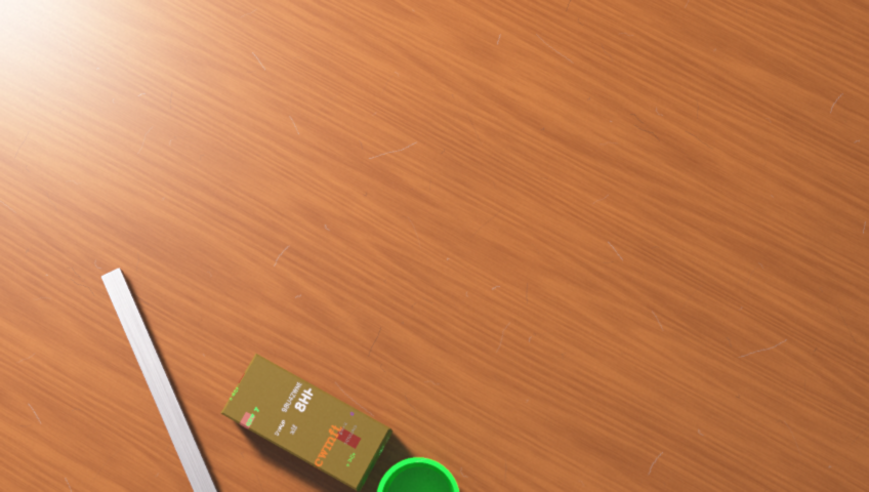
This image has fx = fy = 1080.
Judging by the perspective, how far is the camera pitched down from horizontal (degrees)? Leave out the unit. 77
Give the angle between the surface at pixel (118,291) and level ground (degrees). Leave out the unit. 0
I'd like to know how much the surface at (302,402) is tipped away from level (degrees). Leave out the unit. 0
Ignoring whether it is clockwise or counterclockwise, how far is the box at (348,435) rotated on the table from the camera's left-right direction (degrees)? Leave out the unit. 29
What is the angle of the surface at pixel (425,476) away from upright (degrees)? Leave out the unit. 90
